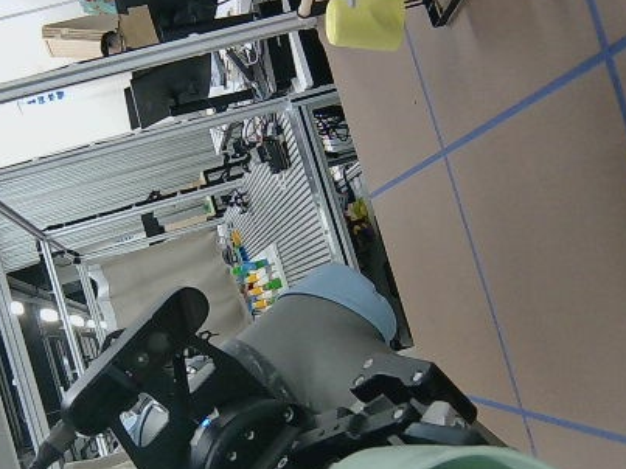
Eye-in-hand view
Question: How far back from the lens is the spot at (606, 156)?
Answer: 74 cm

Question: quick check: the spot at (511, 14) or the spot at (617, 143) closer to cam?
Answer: the spot at (617, 143)

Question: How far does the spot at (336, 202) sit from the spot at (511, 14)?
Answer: 129 cm

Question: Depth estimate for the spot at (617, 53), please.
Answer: 69 cm

